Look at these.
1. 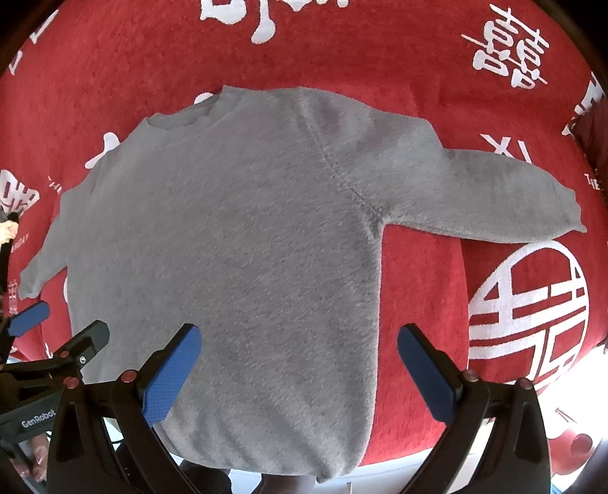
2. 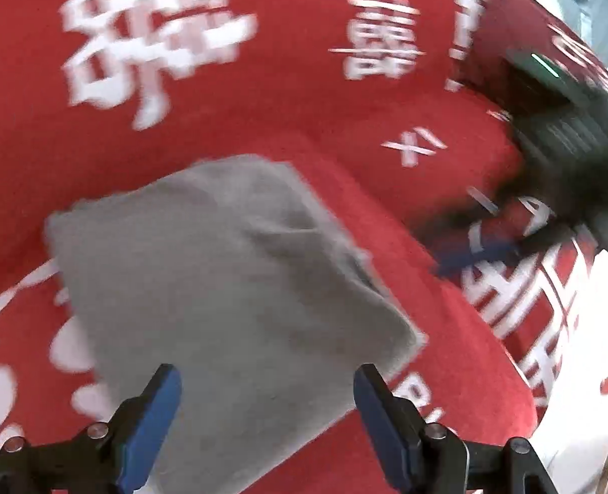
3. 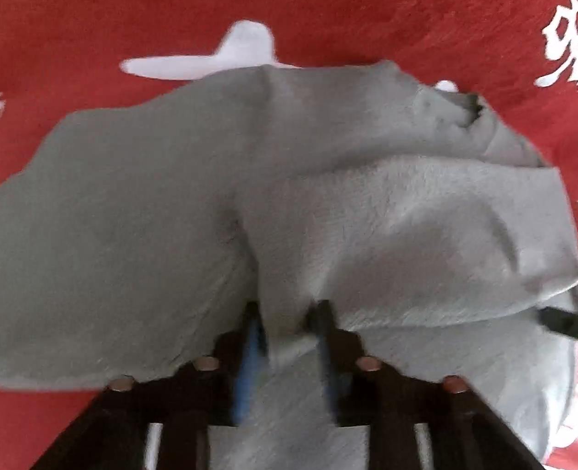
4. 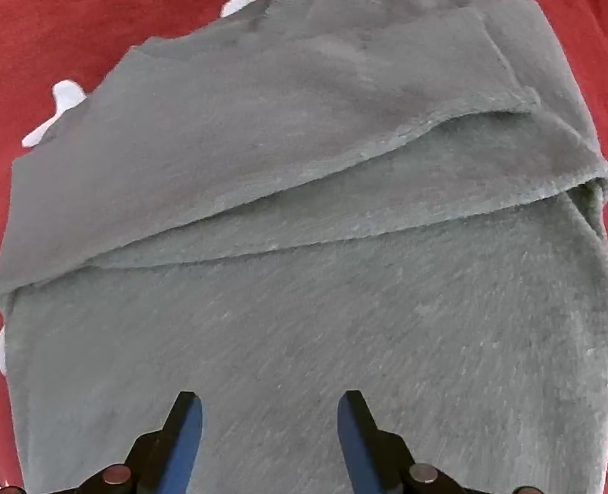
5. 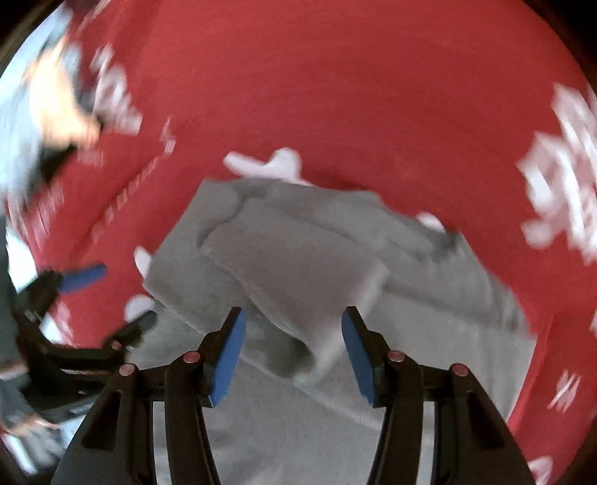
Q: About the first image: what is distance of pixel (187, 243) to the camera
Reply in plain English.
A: 21.3 cm.
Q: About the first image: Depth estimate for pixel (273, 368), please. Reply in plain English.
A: It's roughly 18.3 cm from the lens.
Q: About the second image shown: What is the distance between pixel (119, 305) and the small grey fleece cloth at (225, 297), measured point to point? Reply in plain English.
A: 8.4 cm or so.
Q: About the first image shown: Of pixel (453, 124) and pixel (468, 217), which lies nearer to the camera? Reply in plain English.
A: Pretty sure it's pixel (468, 217).
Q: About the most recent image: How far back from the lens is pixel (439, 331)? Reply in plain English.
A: It's about 18.6 cm away.
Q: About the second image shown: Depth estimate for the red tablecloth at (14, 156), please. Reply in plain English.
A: It's 19.0 cm away.
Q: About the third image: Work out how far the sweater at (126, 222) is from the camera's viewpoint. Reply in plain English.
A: Depth: 14.9 cm.
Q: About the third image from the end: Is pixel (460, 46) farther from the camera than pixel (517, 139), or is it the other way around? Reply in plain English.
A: Pixel (517, 139) is the more distant one.
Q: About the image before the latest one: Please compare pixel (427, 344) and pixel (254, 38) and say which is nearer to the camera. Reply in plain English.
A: Pixel (427, 344).
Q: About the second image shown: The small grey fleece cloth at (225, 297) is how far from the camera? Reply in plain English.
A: Maybe 21.8 cm.
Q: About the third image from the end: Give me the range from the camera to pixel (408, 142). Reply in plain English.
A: I'd estimate 20.9 cm.
